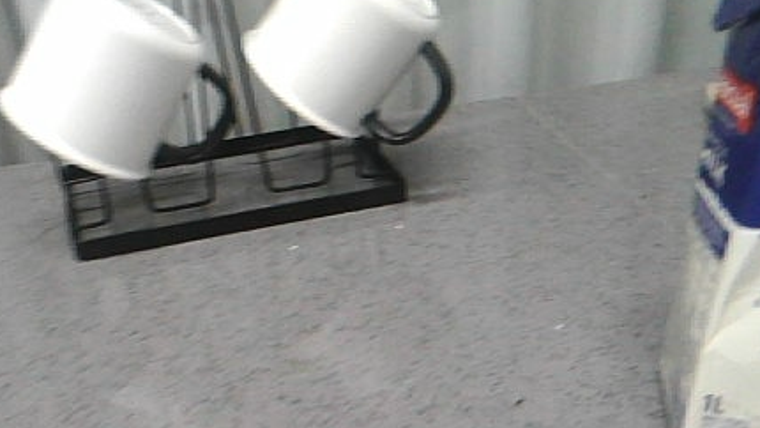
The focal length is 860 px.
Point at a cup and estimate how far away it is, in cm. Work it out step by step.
Location: (108, 62)
Endpoints: (83, 167), (166, 7)
Size in pixels = √((166 − 83)² + (167 − 7)²) = 180 px
Real size ≈ 10.4 cm
Depth = focal length × real size / size in pixels = 860 × 10.4 / 180 = 49.7 cm
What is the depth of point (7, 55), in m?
0.669
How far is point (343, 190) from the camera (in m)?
0.601
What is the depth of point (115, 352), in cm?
46.6
